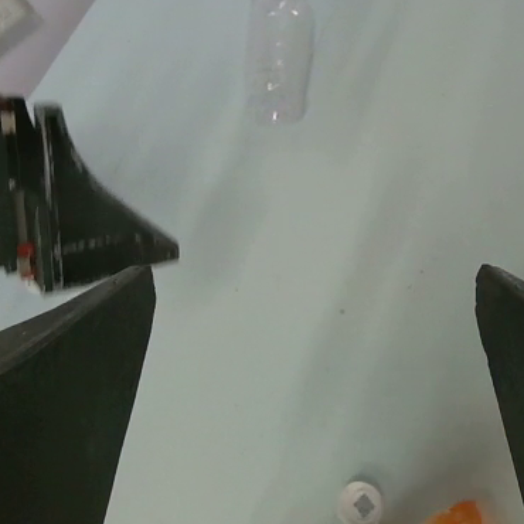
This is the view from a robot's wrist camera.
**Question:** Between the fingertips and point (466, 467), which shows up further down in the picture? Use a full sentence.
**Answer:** Point (466, 467) is further down in the picture.

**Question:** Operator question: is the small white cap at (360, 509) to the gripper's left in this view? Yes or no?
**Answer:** No

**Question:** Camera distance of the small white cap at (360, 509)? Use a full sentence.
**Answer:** From the viewpoint of this photo, the small white cap at (360, 509) is 38 centimeters away.

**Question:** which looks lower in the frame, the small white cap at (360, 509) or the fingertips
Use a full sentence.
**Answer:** In the frame, the small white cap at (360, 509) appears lower than the fingertips.

